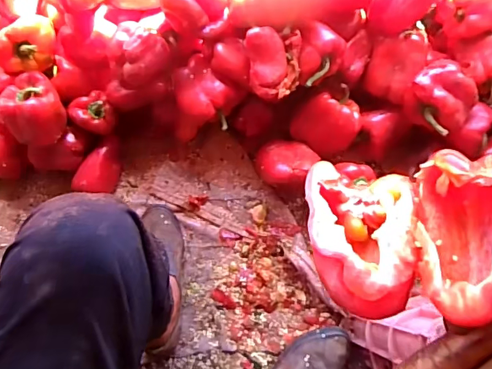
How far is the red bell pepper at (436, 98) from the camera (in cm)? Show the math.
Endpoints: (455, 62), (418, 126)
True size ≈ 12.0 cm
Apparent size = √((455 - 418)² + (126 - 62)²) = 74 px
Focal length ≈ 440 px
Depth = focal length × true size / apparent size = 440 × 12.0 / 74 = 71.4 cm
